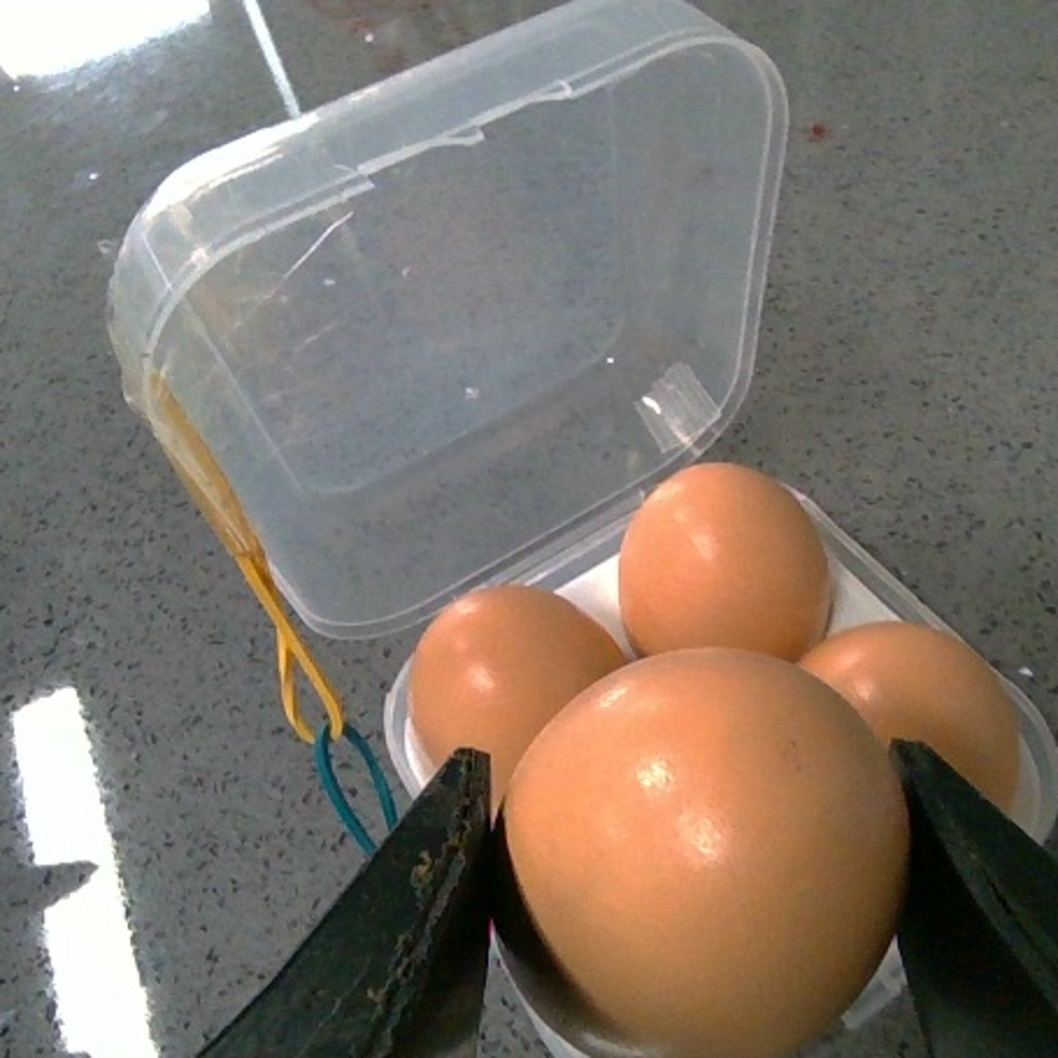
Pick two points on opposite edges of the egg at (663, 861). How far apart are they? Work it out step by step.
Actual size ≈ 3.8 cm
Opposite edges: (499, 851), (903, 877)
Size in pixels = √((903 − 499)² + (877 − 851)²) = 405 px
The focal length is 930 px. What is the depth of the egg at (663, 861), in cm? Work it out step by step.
Depth = focal length × actual size / size in pixels = 930 × 3.8 / 405 = 8.7 cm
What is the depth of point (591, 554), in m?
0.188
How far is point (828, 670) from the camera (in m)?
0.143
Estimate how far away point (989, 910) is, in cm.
7.4
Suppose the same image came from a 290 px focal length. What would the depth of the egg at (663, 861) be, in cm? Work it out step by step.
Depth = focal length × actual size / size in pixels = 290 × 3.8 / 405 = 2.7 cm
